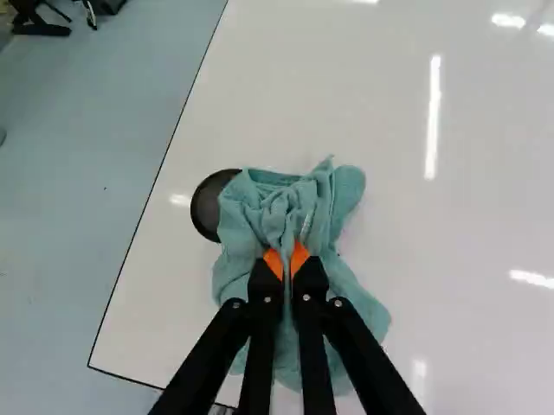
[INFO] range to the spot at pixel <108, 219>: 41.4 inches
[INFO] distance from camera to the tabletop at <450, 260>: 8.3 inches
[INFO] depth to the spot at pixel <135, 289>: 8.4 inches
